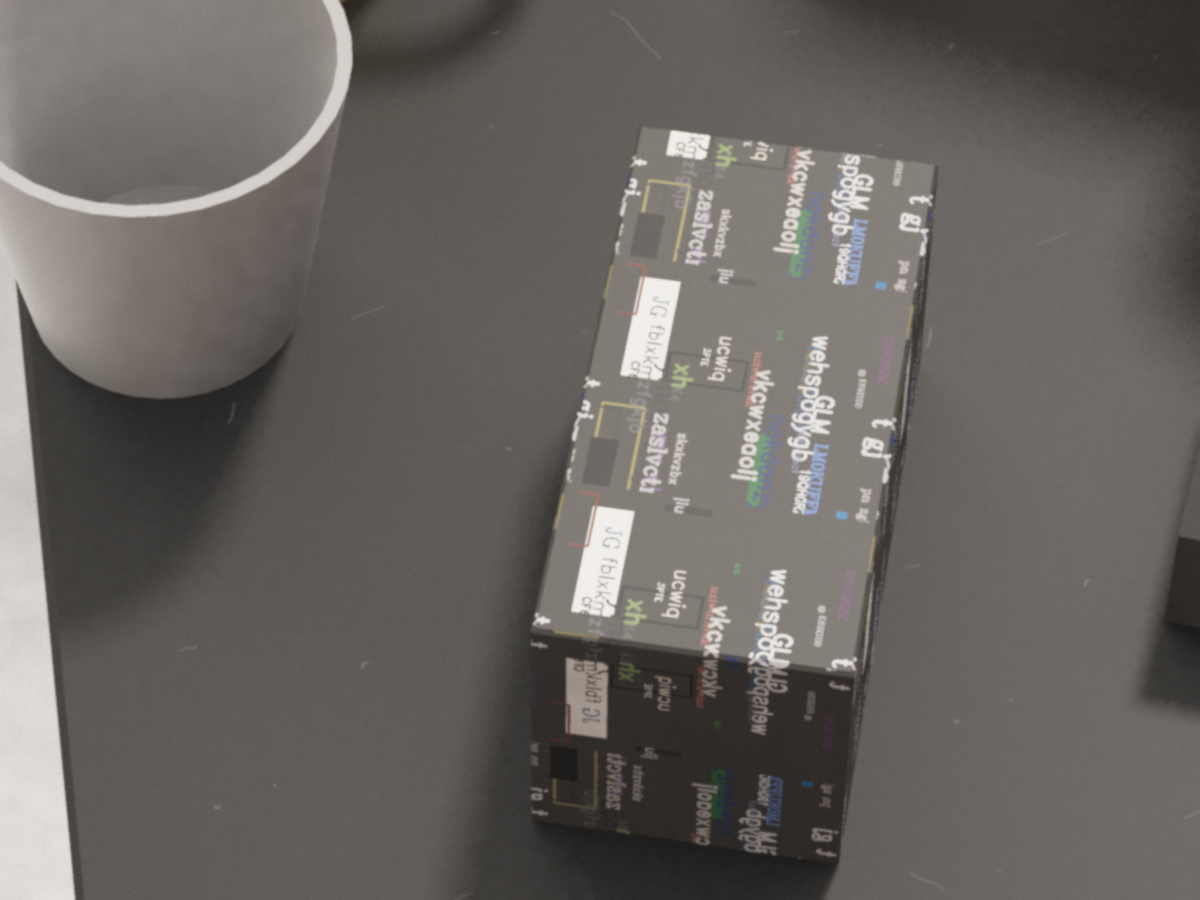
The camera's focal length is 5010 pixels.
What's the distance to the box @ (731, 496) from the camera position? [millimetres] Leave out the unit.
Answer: 977
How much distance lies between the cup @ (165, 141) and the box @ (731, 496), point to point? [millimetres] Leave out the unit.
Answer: 188
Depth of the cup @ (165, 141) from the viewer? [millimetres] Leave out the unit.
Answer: 1099
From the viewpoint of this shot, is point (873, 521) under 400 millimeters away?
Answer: Nope
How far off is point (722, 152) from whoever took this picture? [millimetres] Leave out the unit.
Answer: 1031
